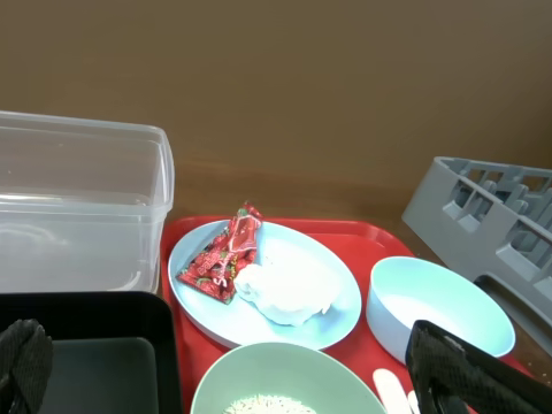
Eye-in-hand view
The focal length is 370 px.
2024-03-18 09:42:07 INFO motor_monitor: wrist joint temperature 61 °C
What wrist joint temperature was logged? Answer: The logged wrist joint temperature was 61 °C.
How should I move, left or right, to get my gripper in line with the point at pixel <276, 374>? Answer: Right
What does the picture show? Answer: A red tray holds a plate with a patterned red bag and a crumpled white item, alongside bowls, with a clear bin, a black container and a grey rack nearby.
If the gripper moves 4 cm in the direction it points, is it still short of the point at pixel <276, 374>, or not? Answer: Yes
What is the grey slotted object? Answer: It looks like a plastic dish rack.
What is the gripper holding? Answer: Nothing that can be seen.
